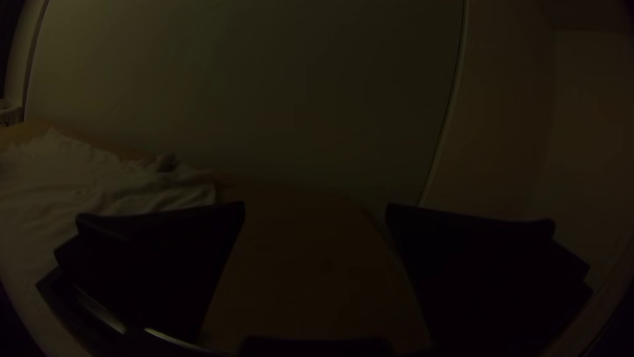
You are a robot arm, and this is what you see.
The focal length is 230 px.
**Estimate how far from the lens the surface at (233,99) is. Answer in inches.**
I'd say 20.6in.

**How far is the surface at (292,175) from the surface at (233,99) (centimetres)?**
Looks like 25.4cm.

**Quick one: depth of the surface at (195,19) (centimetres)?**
It's about 43.6cm away.

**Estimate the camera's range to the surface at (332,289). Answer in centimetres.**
Its depth is about 24.5cm.

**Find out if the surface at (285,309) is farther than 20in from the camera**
no

